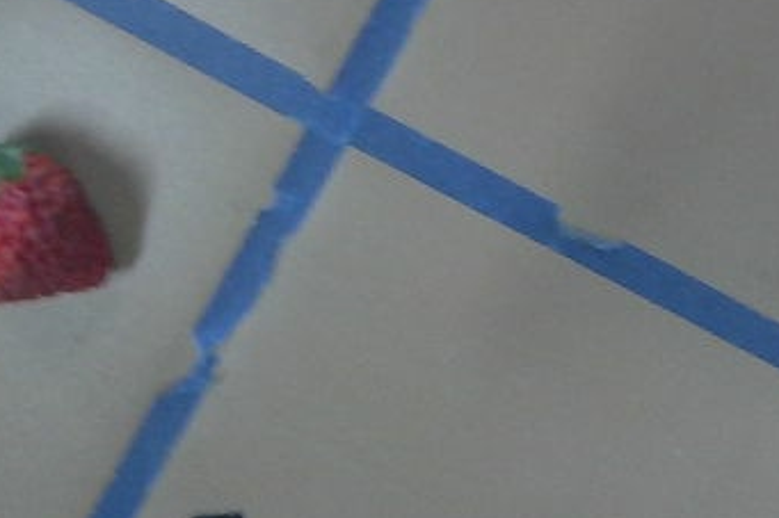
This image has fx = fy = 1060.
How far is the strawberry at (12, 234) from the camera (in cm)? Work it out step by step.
Actual span ≈ 3.1 cm
Edge pixels: (0, 144), (22, 297)
Apparent span = √((22 - 0)² + (297 - 144)²) = 155 px
Depth = focal length × actual span / apparent span = 1060 × 3.1 / 155 = 21.2 cm
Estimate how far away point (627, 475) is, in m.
0.254
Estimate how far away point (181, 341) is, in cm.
24.1
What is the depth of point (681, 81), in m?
0.231
